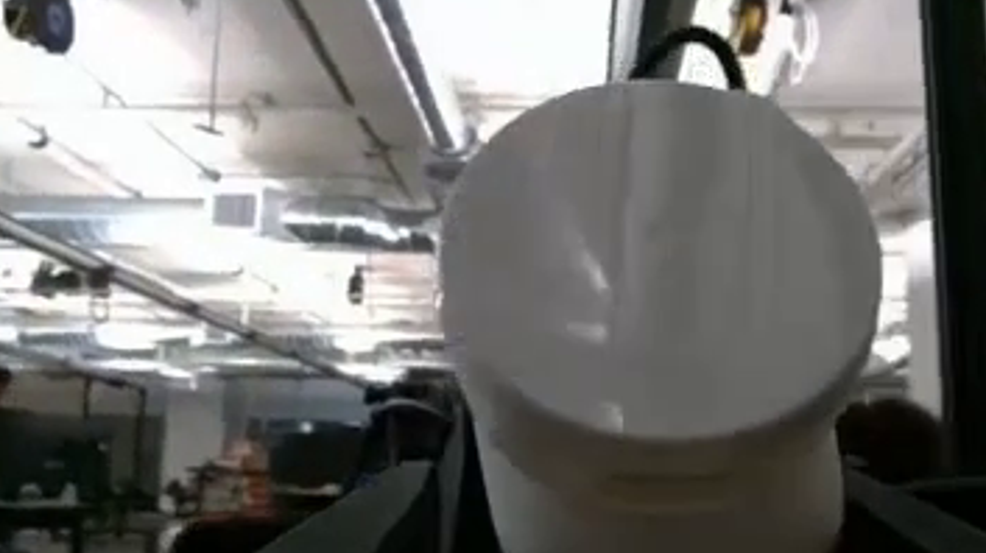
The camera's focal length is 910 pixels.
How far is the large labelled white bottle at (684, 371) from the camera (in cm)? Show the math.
True size ≈ 3.7 cm
Opposite edges: (475, 425), (875, 322)
Size in pixels = √((875 - 475)² + (425 - 322)²) = 413 px
Distance = focal length · true size / size in pixels = 910 · 3.7 / 413 = 8.2 cm
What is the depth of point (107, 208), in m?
4.50
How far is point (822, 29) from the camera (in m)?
2.89
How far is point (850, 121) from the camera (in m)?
3.44
